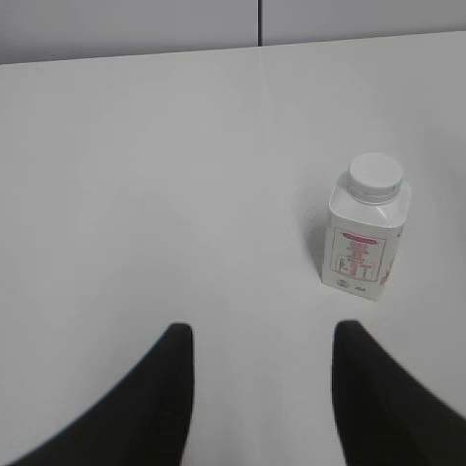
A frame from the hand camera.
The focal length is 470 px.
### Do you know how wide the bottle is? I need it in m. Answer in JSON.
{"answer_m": 0.054}

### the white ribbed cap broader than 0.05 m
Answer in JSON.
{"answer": false}

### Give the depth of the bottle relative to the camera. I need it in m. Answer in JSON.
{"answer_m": 0.336}

